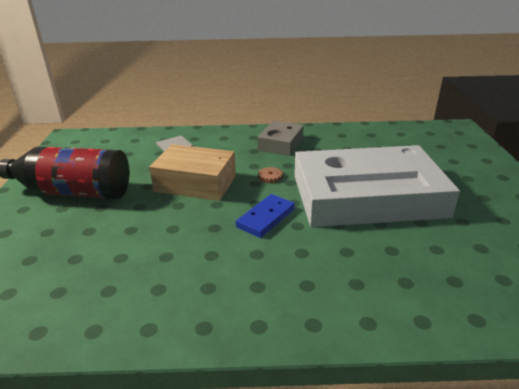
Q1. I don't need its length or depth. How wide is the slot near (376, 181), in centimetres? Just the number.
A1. 4.0

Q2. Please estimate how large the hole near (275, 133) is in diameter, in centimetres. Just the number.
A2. 3.0

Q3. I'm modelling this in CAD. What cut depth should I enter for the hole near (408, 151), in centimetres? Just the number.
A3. 0.3

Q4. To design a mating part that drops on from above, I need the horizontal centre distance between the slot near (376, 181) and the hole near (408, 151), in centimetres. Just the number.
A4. 10.7

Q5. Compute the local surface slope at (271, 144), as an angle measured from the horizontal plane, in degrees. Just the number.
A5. 90

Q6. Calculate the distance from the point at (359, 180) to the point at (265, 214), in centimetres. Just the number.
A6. 14.0

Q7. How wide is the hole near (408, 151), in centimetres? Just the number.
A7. 2.1

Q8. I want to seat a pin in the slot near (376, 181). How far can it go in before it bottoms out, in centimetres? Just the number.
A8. 1.0

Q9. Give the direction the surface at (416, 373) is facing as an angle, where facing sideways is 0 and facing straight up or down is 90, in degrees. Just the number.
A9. 0

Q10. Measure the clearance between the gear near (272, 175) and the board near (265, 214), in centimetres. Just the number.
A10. 4.4

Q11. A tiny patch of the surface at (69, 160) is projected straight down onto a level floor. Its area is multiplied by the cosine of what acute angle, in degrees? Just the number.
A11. 32

